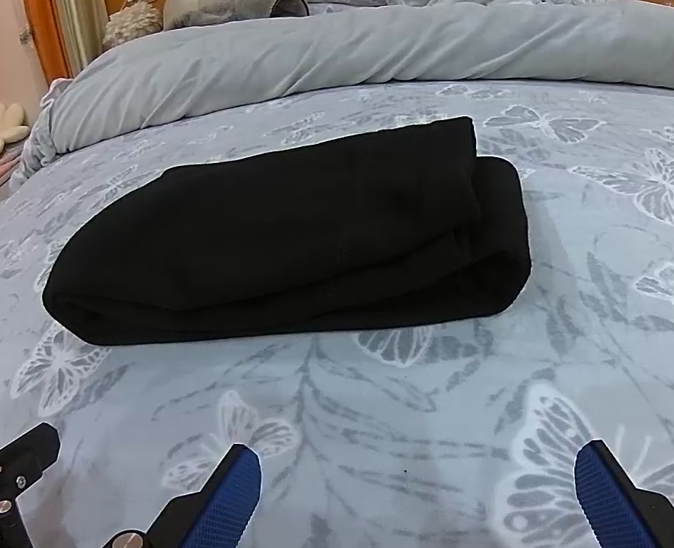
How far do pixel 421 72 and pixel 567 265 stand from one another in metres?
0.586

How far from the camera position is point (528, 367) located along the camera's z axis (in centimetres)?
21.2

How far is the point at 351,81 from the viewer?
78.4 cm

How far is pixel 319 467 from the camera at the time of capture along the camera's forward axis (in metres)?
0.193

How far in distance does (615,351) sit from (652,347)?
2.4 centimetres

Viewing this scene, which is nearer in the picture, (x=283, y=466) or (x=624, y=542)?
(x=624, y=542)

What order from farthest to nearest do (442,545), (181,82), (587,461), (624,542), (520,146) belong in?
(181,82), (520,146), (442,545), (587,461), (624,542)

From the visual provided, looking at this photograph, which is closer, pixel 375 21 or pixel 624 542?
pixel 624 542

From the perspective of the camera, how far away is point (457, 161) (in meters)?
0.259

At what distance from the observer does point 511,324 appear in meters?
0.240

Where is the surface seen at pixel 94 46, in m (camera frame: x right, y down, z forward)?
(-1.270, -1.173, 1.845)

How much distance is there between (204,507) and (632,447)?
18.0 centimetres

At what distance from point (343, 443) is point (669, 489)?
5.99 inches

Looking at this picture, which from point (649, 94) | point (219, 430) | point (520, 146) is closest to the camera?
point (219, 430)

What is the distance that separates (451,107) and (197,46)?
25.97 inches

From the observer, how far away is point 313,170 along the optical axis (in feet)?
1.064

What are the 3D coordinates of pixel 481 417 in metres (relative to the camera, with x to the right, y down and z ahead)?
(0.067, 0.067, 0.196)

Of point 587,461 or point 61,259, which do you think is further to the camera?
point 61,259

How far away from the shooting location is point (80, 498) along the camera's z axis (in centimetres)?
20.2

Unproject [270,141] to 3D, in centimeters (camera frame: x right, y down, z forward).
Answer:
(-9.5, -18.2, 59.9)

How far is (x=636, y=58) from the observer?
0.594 metres

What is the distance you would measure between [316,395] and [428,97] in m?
0.556

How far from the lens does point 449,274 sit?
0.742 feet
